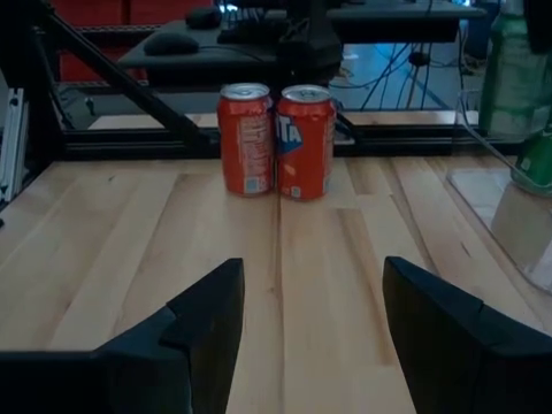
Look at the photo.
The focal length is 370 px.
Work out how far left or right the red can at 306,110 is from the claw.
Right: 2.7 centimeters

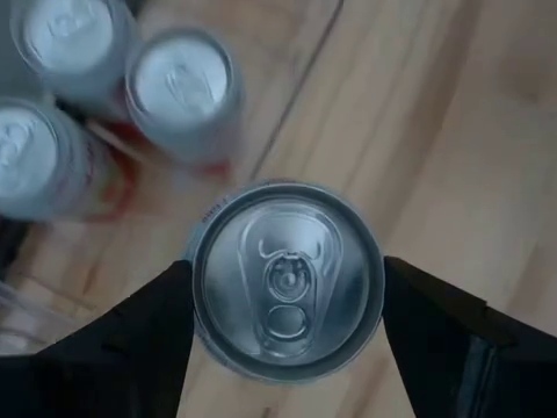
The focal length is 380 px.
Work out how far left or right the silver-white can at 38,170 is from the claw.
Left: 11.4 centimeters

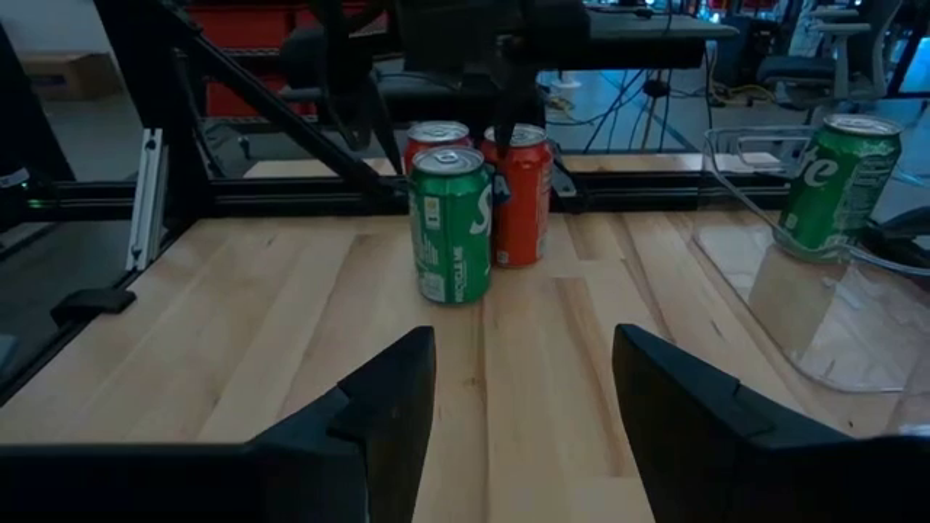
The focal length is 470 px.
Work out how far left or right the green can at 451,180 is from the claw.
Left: 2.4 centimeters

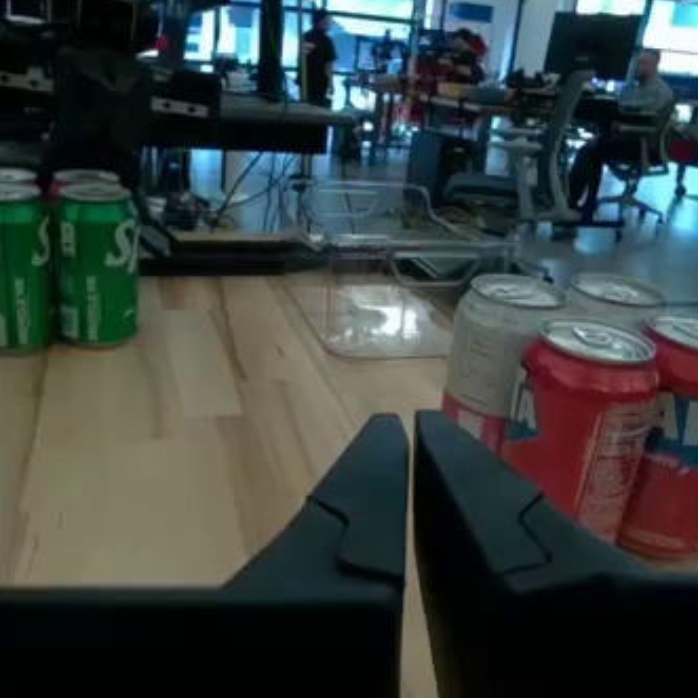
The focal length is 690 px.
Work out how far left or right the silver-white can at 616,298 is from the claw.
Right: 15.9 centimeters

